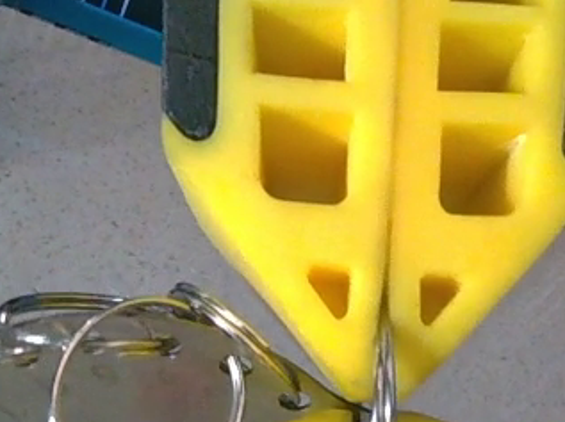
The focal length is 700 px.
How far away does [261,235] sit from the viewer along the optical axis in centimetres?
7.7

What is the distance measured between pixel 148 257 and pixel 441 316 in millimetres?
412

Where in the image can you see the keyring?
[380, 410]

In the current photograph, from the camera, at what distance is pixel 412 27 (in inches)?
2.96

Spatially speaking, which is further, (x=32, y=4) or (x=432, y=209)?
(x=32, y=4)

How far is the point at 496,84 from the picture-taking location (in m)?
0.083

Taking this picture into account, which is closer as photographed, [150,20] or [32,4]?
[32,4]

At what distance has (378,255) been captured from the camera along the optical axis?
0.077 metres

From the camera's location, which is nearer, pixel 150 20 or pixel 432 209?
pixel 432 209

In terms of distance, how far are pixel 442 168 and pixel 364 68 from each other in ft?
0.055

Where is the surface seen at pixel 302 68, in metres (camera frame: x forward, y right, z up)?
(0.082, 0.002, 0.017)

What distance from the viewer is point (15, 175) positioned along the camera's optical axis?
47.5 centimetres

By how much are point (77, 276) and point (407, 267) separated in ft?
1.277

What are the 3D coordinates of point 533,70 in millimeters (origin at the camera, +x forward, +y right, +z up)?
(76, 28, 16)

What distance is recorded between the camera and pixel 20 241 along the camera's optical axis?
0.441 m

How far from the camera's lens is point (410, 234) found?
0.077 metres

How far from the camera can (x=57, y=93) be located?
551 mm
